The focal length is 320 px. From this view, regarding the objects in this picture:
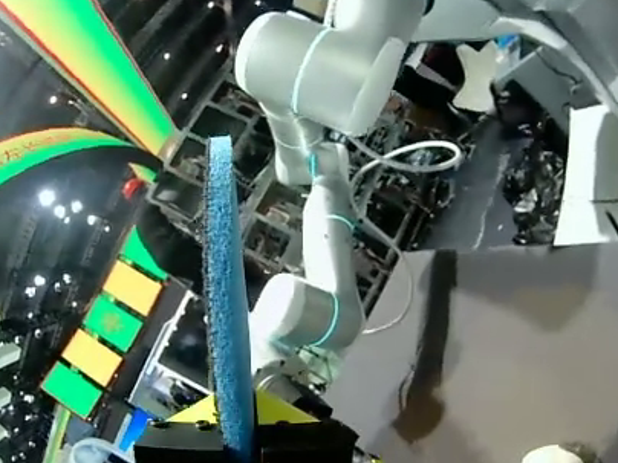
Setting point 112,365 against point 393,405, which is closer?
point 393,405

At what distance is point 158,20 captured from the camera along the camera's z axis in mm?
4616

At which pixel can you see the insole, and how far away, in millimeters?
(227, 367), 74 millimeters

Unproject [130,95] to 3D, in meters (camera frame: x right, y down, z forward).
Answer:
(-2.929, -2.469, 4.635)

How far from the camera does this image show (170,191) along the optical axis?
7.341 feet

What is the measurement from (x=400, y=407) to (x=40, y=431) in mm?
8683

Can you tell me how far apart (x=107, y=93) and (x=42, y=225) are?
2.576 m

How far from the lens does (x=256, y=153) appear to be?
2.559m

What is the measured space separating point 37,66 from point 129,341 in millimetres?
5685

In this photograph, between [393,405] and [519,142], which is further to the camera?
[519,142]

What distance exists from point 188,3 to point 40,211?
4861 millimetres

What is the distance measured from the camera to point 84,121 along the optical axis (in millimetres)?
4480

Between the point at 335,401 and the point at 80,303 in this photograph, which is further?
the point at 80,303

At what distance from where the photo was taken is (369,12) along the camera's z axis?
330 millimetres

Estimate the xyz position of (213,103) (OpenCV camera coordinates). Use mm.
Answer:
(-715, -1038, 2352)

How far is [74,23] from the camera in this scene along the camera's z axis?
278.7 centimetres

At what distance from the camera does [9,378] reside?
4009 millimetres

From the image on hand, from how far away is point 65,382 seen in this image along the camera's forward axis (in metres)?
4.947
